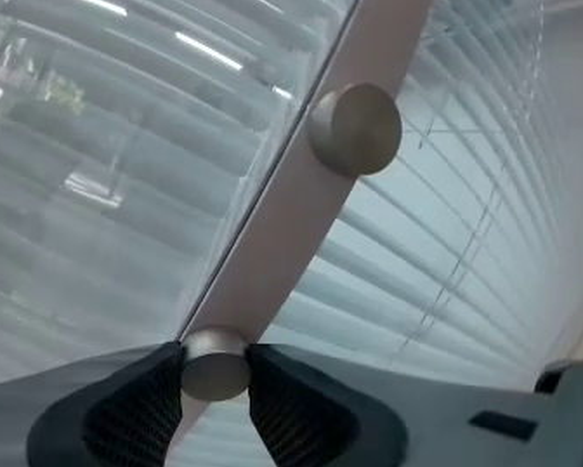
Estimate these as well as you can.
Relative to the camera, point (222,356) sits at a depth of 0.093 metres.
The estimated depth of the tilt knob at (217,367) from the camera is 0.093 metres.
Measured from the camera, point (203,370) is 0.092 metres away.
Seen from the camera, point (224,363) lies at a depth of 0.094 metres.
